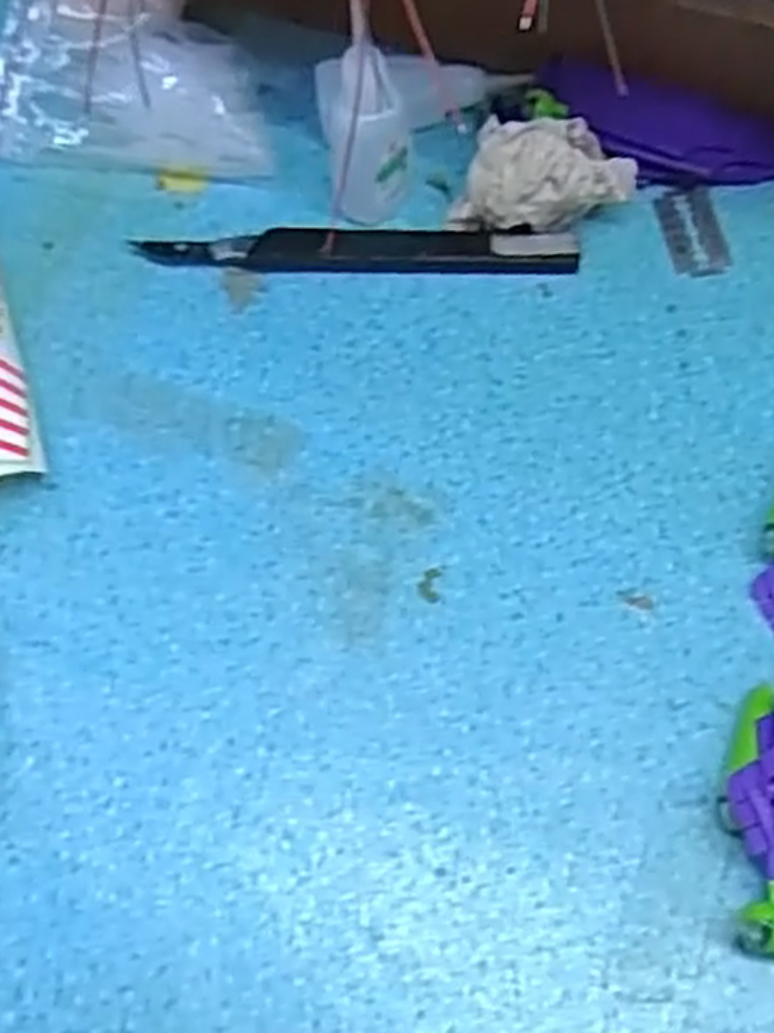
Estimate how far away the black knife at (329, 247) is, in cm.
41.5
